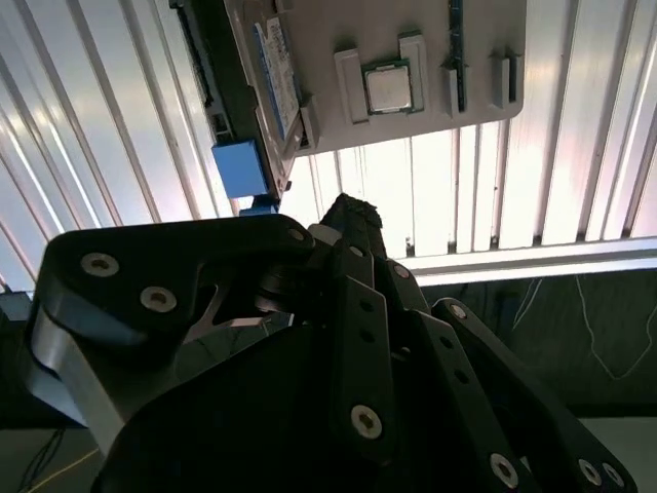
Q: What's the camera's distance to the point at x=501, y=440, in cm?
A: Its depth is about 7.4cm.
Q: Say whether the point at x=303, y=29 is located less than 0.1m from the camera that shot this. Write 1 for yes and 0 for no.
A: 0
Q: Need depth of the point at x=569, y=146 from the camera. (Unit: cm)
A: 33.7cm from the camera.
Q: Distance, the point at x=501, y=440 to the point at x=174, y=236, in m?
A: My estimate is 0.078m.
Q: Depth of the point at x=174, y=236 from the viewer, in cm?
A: That's 9.1cm.
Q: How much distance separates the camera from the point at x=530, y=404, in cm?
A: Roughly 9.5cm.
